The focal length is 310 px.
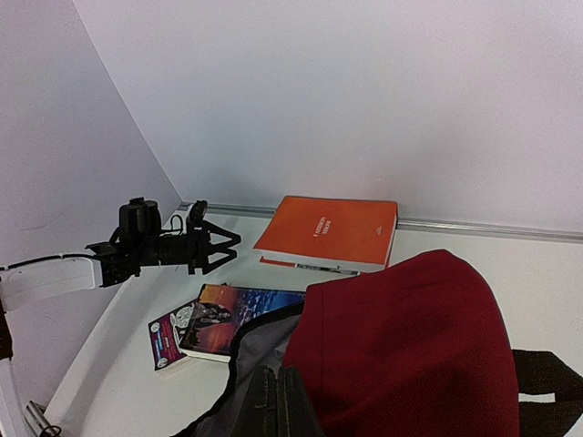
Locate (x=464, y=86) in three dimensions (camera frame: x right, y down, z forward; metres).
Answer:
(0.284, -0.211, 0.412)

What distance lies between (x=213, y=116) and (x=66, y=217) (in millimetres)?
423

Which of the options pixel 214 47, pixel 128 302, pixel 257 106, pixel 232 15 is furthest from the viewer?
pixel 128 302

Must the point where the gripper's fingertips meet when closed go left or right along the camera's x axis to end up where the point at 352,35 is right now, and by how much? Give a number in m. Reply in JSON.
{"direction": "right", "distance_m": 0.105}

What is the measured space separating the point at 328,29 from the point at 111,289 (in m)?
0.79

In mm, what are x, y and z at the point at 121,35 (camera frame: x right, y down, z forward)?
(-374, -421, 567)

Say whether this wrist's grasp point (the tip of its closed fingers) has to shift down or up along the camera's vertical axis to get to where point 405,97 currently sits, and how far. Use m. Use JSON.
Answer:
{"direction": "up", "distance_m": 0.254}

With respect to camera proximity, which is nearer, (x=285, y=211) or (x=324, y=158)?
(x=324, y=158)

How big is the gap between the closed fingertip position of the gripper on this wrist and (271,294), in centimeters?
47.8

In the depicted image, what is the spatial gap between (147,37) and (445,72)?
1.937ft

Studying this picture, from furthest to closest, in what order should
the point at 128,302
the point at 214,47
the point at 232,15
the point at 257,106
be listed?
the point at 128,302 > the point at 257,106 > the point at 214,47 > the point at 232,15

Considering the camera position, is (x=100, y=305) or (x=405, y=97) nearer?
(x=405, y=97)

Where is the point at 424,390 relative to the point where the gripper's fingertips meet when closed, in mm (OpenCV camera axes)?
(49, 12, 3)

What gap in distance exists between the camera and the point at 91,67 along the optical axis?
2.036ft

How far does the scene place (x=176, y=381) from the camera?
1.680 feet

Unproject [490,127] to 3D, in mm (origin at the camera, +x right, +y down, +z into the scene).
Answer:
(348, -154, 439)

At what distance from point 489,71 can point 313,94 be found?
1.011 feet

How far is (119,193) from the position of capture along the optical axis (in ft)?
2.48

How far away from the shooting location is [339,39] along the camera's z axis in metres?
0.44

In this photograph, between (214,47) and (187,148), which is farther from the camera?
(187,148)

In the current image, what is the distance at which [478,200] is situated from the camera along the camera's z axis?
551 mm

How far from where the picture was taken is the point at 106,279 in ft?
1.49

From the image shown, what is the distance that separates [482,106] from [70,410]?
3.323 feet

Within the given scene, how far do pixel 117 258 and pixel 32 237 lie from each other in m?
0.29

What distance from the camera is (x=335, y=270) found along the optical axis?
0.59 m

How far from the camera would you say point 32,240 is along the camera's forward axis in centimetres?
54.1

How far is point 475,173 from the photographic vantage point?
0.51 metres
